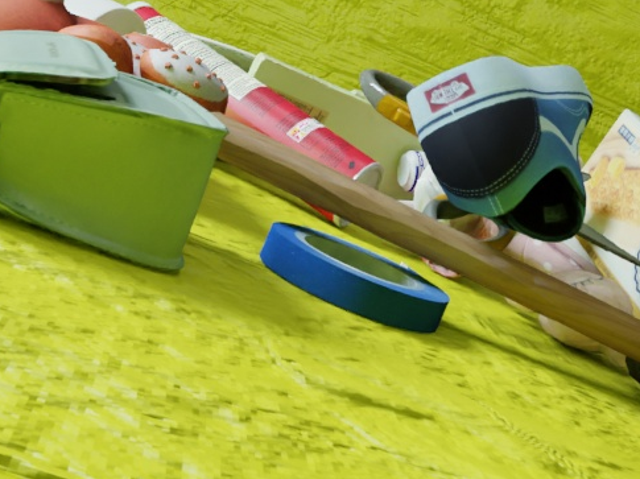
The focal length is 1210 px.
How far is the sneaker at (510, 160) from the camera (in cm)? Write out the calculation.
Opposite edges: (406, 100), (592, 100)
Actual size across the line of sight: about 10.6 cm
Apparent size = 592 - 406 = 186 px
Depth = focal length * actual size / apparent size = 1210 * 10.6 / 186 = 69.0 cm
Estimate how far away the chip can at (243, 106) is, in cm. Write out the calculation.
Opposite edges: (129, 7), (380, 177)
Actual size across the line of sight: about 20.8 cm
Apparent size = sqrt((380 - 129)^2 + (177 - 7)^2) = 303 px
Depth = focal length * actual size / apparent size = 1210 * 20.8 / 303 = 83.1 cm
